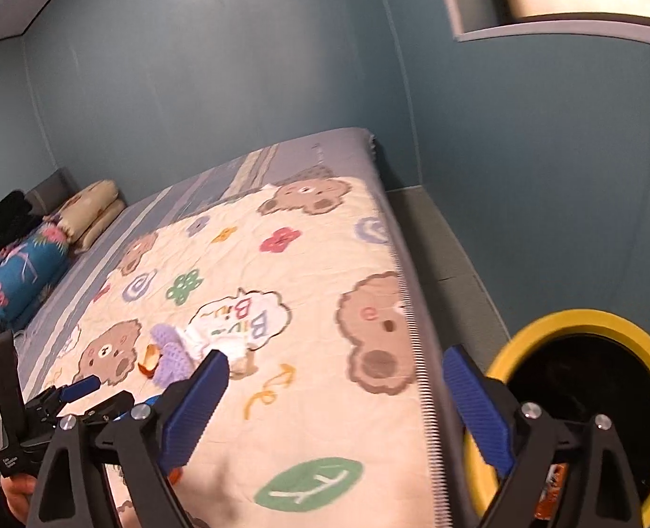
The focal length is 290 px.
pixel (428, 343) or pixel (459, 188) farther away	pixel (459, 188)
pixel (377, 349) to pixel (498, 152) straight line	25.9 inches
pixel (527, 337) depth value	9.2 inches
